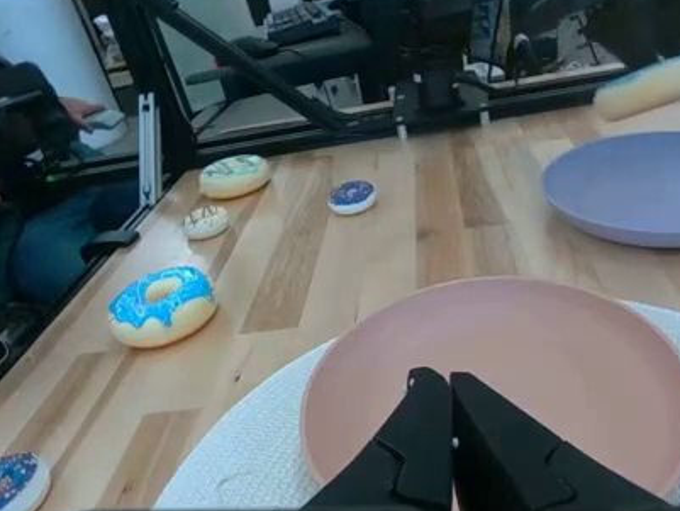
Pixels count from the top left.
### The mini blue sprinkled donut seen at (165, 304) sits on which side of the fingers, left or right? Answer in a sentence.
In this image, the mini blue sprinkled donut seen at (165, 304) sits on the gripper's left.

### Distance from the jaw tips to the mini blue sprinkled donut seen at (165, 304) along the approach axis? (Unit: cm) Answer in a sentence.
The forward offset of the mini blue sprinkled donut seen at (165, 304) from the gripper's fingertips along the tool axis is 28.3cm.

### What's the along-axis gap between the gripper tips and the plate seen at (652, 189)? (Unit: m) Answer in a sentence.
To be level with the plate seen at (652, 189), the gripper must still advance 0.382m.

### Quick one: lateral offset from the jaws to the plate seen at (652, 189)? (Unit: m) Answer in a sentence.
The left/right gap between the gripper fingers and the plate seen at (652, 189) measures 0.216m right.

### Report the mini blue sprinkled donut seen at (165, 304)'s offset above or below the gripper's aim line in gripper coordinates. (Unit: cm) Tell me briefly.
It's 9.0cm down.

